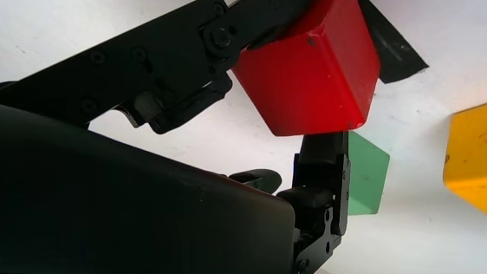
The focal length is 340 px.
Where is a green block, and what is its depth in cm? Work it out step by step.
Pixel: (369, 159)
Opposite edges: (368, 213), (369, 142)
Size in the image = √((369 - 368)² + (213 - 142)²) = 71 px
Physical size ≈ 5.3 cm
Depth = focal length · physical size / size in the image = 340 · 5.3 / 71 = 25.4 cm
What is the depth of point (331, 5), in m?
0.116
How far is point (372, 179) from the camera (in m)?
0.257
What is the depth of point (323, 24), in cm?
10.6
